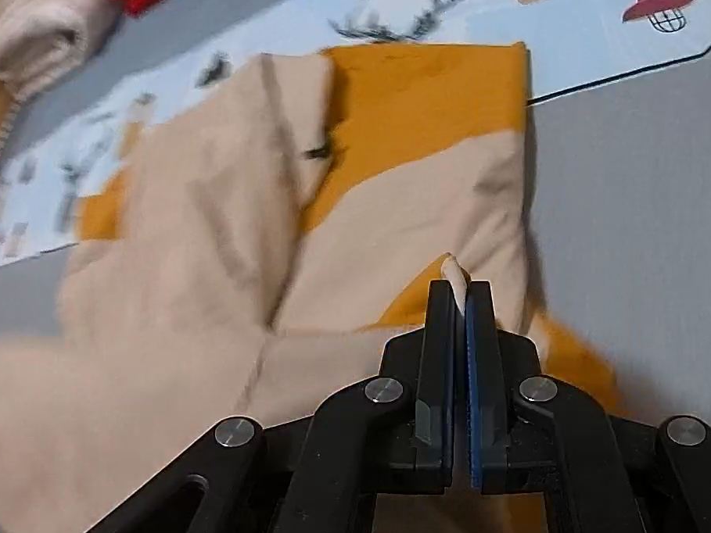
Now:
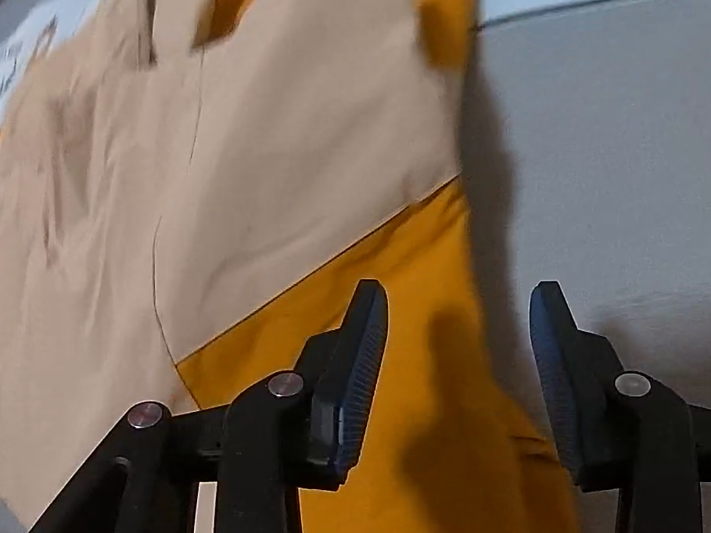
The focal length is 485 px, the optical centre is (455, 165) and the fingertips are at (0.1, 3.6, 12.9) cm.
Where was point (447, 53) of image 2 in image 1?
[511, 129]
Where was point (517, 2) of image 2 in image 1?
[554, 85]
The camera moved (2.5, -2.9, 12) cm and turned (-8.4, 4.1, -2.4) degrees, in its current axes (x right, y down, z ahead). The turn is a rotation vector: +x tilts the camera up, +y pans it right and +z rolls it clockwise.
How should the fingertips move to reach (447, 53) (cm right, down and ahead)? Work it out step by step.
In image 1: (511, 129)
Lens distortion: too large to triangulate
Depth by eye ≈ 23.6 cm
Right of the camera ≈ -0.4 cm
Down from the camera ≈ -5.6 cm
Offset = (right, down, depth) - fingertips = (-0.4, -5.6, 23.6) - (0.1, 3.6, 12.9) = (-0.5, -9.2, 10.7) cm
Between the fingers? no
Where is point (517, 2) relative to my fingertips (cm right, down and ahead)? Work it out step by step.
In image 1: (554, 85)
Lens distortion: too large to triangulate
Depth by eye ≈ 26.3 cm
Right of the camera ≈ 3.5 cm
Down from the camera ≈ -9.3 cm
Offset = (right, down, depth) - fingertips = (3.5, -9.3, 26.3) - (0.1, 3.6, 12.9) = (3.4, -12.9, 13.4) cm
Between the fingers? no
